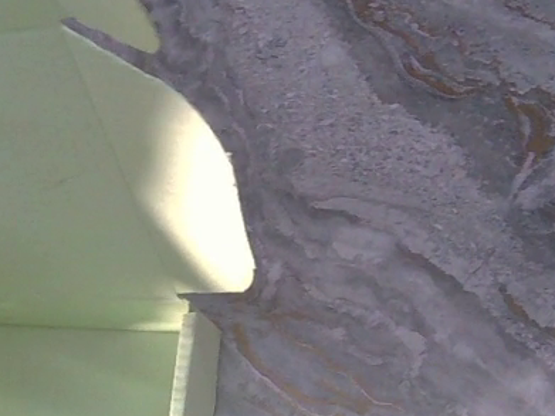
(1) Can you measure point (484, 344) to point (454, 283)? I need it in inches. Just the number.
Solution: 1.0
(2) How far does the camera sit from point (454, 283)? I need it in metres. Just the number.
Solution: 0.216
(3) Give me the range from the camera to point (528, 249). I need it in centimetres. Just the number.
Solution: 21.7
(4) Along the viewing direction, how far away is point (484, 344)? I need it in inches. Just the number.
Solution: 8.1
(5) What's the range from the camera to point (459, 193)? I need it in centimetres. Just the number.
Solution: 23.0
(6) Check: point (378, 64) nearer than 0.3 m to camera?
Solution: Yes
